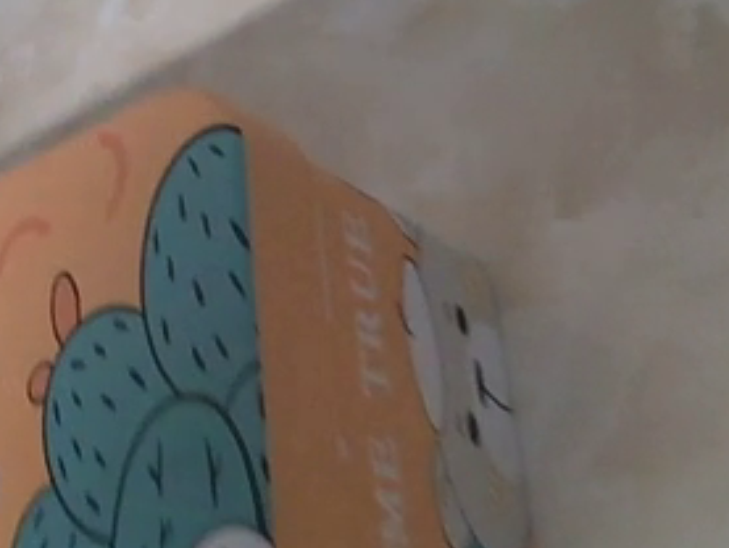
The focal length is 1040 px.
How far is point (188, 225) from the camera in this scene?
0.405 feet

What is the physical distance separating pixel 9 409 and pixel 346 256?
0.049m

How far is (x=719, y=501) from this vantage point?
0.502ft

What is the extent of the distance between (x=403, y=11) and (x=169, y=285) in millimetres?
107

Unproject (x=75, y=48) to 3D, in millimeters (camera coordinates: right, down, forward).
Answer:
(-76, -58, 267)

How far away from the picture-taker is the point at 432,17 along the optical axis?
20.5 cm

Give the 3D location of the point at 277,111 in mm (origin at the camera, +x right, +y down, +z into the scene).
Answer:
(-19, -34, 222)

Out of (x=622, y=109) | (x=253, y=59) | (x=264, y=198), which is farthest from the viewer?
(x=253, y=59)

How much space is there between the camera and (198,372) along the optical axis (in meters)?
0.117

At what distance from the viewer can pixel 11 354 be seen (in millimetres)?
136

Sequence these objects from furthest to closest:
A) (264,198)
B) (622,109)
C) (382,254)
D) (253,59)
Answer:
(253,59) → (622,109) → (382,254) → (264,198)

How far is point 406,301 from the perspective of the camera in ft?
0.496

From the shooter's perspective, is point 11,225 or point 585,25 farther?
point 585,25

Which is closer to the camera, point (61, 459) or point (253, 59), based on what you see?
point (61, 459)

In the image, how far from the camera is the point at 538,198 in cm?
18.2

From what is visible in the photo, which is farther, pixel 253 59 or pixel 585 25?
pixel 253 59

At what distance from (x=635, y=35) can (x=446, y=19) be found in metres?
0.039

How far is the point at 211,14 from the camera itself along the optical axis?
0.791ft

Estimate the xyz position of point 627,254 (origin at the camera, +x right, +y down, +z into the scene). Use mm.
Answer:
(42, -3, 171)

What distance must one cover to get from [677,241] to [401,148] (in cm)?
5.8

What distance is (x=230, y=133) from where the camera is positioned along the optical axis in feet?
0.408

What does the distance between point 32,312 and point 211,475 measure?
40 millimetres
